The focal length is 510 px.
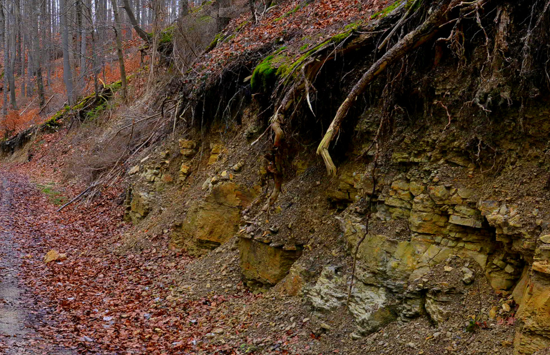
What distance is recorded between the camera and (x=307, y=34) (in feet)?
35.7

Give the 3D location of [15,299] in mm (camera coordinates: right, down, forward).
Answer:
(-4632, 2169, 8410)

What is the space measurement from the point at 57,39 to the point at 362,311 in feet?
129

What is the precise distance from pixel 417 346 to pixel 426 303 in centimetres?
52

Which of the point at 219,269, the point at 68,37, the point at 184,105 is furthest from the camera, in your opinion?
the point at 68,37

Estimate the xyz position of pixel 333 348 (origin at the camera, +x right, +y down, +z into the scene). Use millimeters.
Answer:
(689, 2066, 6158)

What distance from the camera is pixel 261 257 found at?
8.06m

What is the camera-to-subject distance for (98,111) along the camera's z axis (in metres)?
23.2

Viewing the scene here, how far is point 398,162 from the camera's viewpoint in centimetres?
669

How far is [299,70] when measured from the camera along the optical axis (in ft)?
26.7

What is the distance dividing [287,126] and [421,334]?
12.6 feet

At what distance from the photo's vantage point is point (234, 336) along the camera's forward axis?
7.13 metres

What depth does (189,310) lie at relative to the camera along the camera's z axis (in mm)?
8124

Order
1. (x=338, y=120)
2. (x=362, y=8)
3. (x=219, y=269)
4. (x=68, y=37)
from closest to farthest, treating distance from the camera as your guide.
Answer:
(x=338, y=120)
(x=219, y=269)
(x=362, y=8)
(x=68, y=37)

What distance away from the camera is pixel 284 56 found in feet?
32.3

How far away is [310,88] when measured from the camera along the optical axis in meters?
7.83

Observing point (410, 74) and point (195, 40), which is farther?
point (195, 40)

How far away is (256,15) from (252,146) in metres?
6.94

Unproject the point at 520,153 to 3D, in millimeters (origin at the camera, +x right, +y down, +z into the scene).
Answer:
(2511, -214, 5820)

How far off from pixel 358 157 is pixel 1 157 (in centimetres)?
2779

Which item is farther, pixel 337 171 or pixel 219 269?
pixel 219 269

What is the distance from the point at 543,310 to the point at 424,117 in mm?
2639

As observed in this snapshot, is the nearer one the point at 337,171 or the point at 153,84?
the point at 337,171
